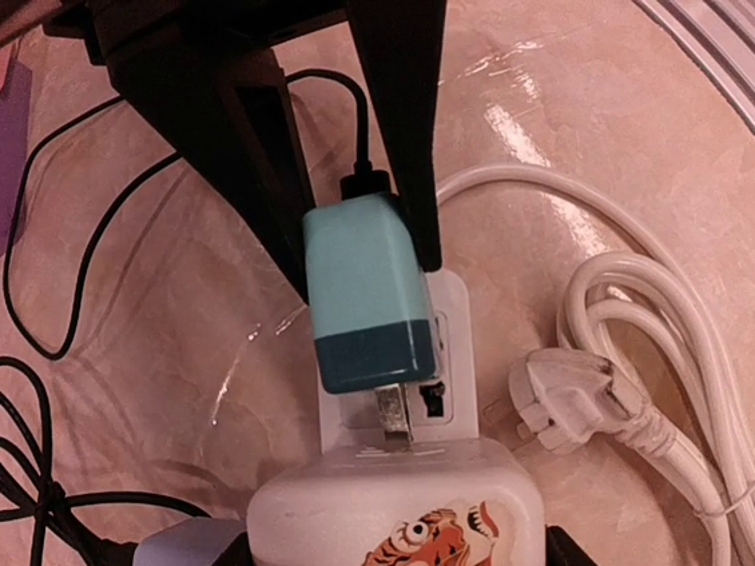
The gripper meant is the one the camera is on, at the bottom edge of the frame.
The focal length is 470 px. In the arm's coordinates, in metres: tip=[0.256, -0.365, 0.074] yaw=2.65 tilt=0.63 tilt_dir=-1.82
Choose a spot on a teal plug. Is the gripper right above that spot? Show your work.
Teal plug: at (370, 310)
Going straight down, the gripper lands at: (400, 554)
Gap right in the picture ≈ -0.005 m
Gap up in the picture ≈ 0.054 m
Picture right, in the arm's axes = (cos(yaw), sin(yaw)) = (cos(2.65), sin(2.65)) = (-0.882, 0.472)
Picture up, in the arm's axes = (-sin(yaw), cos(yaw)) = (-0.472, -0.882)
Move = gap right * picture right + gap up * picture up = -0.005 * (-0.882, 0.472) + 0.054 * (-0.472, -0.882) = (-0.021, -0.050) m
Goal = tip + move = (0.256, -0.365) + (-0.021, -0.050) = (0.235, -0.415) m
Distance to move = sqrt((-0.021)^2 + (-0.050)^2) = 0.054 m
Lined up (within 0.02 m)? 0.054 >= 0.02, so no
